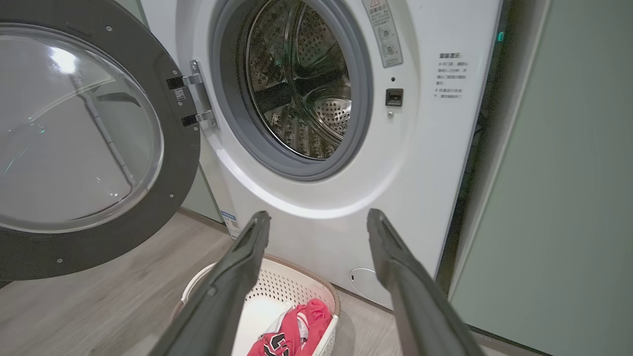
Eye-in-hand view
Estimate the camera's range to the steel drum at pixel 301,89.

approx. 764mm

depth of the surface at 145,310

approx. 646mm

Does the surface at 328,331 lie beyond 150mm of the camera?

yes

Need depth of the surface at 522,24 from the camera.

approx. 220mm

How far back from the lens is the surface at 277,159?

approx. 539mm

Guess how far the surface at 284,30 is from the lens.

approx. 658mm

